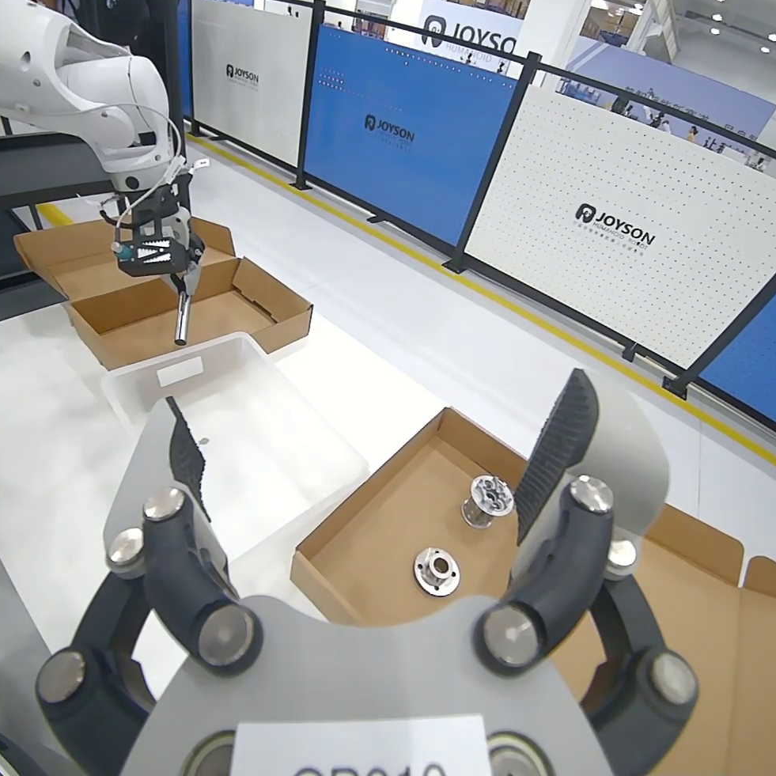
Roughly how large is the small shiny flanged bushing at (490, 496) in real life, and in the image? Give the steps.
Real size ≈ 7.2 cm
Edges: (462, 515), (507, 486)
Size in pixels = sqrt((507 - 462)^2 + (515 - 486)^2) = 54 px
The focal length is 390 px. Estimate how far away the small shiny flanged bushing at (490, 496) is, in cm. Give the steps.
Distance from the camera = focal length * real size / size in pixels = 390 * 7.2 / 54 = 52.0 cm
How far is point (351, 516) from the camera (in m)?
0.474
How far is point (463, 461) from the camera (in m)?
0.584
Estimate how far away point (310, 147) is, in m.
2.563
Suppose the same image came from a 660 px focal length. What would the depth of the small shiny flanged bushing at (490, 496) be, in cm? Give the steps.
Distance from the camera = focal length * real size / size in pixels = 660 * 7.2 / 54 = 88.0 cm
